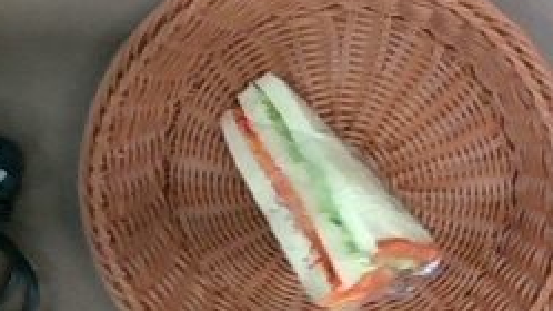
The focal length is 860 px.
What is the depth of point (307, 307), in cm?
55.2
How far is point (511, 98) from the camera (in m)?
0.502
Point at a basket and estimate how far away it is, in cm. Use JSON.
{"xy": [167, 274], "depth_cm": 53.7}
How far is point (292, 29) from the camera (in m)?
0.523
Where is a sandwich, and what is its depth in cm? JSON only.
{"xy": [323, 194], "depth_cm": 46.0}
